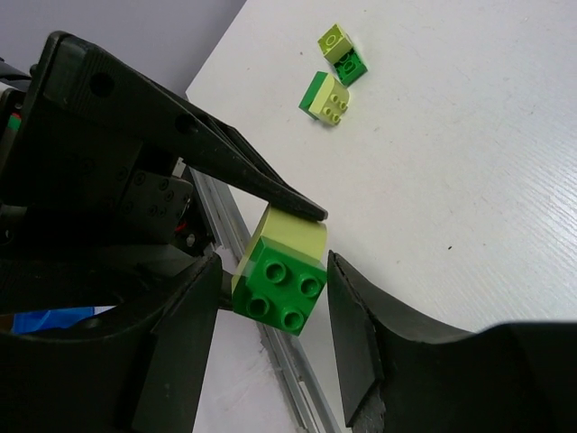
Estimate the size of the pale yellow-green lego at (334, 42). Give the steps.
Real size ≈ 3.3 cm
Endpoints: (322, 54), (345, 34)
Apparent size = √((345 - 322)² + (54 - 34)²) = 30 px
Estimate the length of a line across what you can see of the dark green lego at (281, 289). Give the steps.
Real size ≈ 3.2 cm
Endpoints: (245, 272), (314, 304)
Apparent size = √((314 - 245)² + (304 - 272)²) = 76 px
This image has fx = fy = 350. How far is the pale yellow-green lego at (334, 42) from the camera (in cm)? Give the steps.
Depth = focal length · real size / apparent size = 350 · 3.3 / 30 = 38.5 cm
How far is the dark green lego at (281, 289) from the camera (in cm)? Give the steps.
Depth = focal length · real size / apparent size = 350 · 3.2 / 76 = 14.7 cm
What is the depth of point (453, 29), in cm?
34.2
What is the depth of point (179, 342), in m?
0.092
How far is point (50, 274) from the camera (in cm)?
12.7
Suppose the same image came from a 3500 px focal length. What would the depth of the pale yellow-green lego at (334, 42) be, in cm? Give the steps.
Depth = focal length · real size / apparent size = 3500 · 3.3 / 30 = 385.0 cm
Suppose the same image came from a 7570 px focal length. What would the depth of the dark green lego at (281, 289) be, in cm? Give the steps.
Depth = focal length · real size / apparent size = 7570 · 3.2 / 76 = 318.7 cm
